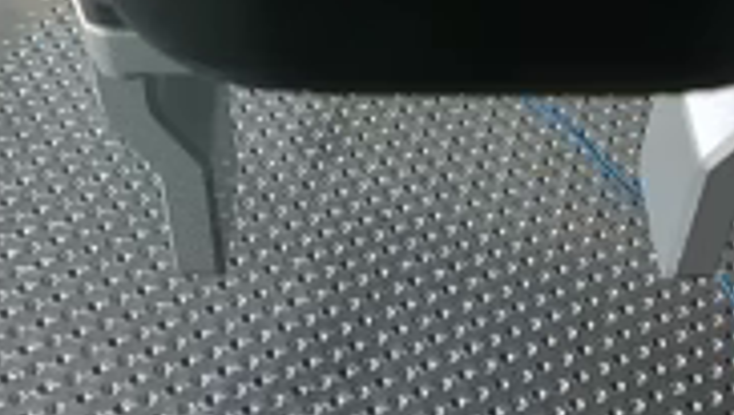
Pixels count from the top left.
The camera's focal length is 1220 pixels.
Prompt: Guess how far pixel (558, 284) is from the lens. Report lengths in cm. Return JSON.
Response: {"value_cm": 71.2}

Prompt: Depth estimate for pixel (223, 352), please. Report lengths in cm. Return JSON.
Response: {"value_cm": 64.3}

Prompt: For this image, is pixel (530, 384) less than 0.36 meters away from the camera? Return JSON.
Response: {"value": false}

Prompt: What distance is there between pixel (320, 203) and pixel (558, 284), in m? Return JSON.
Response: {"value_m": 0.150}

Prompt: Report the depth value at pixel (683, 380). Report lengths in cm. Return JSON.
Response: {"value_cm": 66.6}

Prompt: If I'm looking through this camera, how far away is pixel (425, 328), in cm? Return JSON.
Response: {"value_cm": 67.2}

